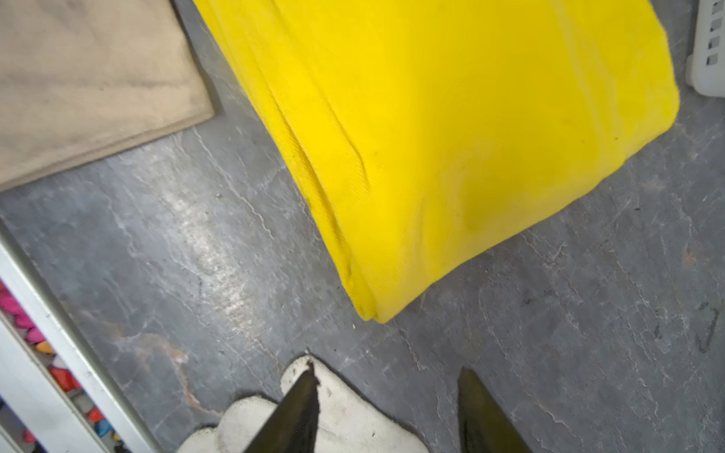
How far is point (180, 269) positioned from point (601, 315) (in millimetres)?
304

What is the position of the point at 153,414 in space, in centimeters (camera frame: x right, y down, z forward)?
(-11.5, 9.7, 17.4)

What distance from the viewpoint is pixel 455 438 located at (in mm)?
220

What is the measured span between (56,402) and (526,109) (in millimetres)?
276

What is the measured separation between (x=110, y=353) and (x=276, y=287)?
8.7 centimetres

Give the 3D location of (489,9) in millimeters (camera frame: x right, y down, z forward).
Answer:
(62, -98, 139)

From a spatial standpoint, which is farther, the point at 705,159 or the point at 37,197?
the point at 705,159

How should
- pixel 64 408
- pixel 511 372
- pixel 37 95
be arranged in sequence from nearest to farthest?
pixel 37 95
pixel 64 408
pixel 511 372

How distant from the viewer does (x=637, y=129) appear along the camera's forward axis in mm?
148

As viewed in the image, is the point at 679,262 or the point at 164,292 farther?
the point at 679,262

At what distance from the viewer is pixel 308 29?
13.4 centimetres

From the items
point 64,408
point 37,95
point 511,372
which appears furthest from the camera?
point 511,372

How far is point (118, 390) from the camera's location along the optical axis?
0.552 feet

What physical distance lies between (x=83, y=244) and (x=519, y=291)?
0.858ft

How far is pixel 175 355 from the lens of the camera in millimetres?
171

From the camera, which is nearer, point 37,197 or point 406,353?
point 37,197

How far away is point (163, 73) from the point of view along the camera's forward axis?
0.147m

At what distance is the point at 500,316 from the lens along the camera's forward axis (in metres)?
0.212

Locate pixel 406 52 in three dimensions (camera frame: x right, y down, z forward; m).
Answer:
(0.021, -0.077, 0.138)

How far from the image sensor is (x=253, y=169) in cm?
16.5

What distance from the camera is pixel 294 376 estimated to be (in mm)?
180

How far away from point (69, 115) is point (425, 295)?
20.4cm

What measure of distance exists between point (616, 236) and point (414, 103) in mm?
204
